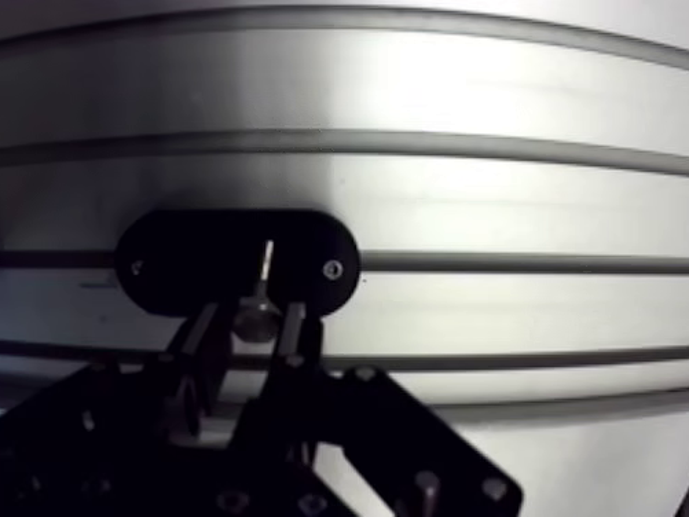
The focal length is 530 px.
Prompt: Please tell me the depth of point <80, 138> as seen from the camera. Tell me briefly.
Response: Looks like 20.1cm.

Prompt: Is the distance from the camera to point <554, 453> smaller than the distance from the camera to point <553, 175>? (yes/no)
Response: no

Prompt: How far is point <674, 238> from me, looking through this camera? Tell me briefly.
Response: Point <674, 238> sits about 21.9cm away.

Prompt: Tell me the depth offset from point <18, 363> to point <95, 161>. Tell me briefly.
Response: Looks like -3.6cm.

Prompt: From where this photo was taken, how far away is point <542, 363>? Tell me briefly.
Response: I'd say 24.3cm.

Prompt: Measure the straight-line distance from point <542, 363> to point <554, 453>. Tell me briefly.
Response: They're about 5.2cm apart.

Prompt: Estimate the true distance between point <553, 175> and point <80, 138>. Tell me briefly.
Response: Roughly 20.2cm.

